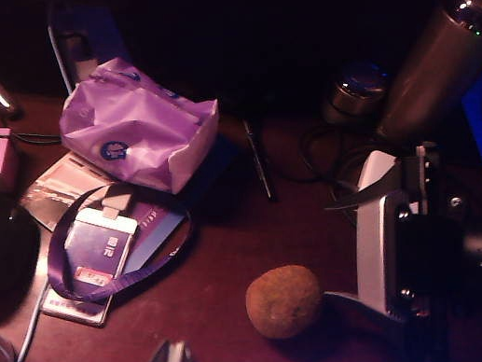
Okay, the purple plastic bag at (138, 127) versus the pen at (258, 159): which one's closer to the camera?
The purple plastic bag
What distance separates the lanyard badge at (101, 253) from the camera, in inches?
16.3 in
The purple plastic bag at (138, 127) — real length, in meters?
0.147 m
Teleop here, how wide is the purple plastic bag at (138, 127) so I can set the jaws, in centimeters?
10.3 cm
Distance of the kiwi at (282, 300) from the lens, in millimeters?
364 mm
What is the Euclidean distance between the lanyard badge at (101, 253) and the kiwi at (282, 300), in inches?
7.1 in
